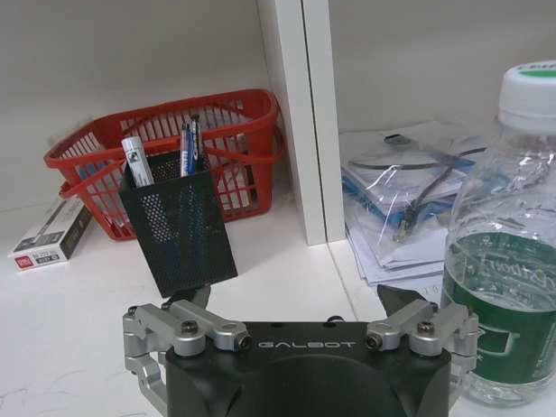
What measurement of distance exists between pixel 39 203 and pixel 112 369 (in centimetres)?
40.8

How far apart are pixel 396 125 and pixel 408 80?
0.067m

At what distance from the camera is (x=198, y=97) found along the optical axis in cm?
49.2

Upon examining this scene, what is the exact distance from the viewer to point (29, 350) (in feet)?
0.950

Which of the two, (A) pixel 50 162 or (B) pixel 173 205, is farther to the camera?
(A) pixel 50 162

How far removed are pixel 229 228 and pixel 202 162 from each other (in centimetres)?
11.3

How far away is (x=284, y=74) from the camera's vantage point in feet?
0.898

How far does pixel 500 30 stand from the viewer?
50.0 cm

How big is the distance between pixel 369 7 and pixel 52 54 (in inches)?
16.59

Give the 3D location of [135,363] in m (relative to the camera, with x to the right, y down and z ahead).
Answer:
(-0.065, 0.071, 0.161)

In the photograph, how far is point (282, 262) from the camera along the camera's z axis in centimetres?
33.9

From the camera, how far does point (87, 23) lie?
443mm

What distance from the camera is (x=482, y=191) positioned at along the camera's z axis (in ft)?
0.502

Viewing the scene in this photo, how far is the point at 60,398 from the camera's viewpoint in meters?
0.246

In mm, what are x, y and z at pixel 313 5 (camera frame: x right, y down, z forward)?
(25, -145, 251)

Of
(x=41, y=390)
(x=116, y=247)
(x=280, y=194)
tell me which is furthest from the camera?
(x=280, y=194)

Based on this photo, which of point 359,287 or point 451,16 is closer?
point 359,287

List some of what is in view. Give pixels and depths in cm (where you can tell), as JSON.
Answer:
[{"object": "pen holder", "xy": [180, 229], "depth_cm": 29.4}, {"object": "clear water bottle", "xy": [512, 263]}]
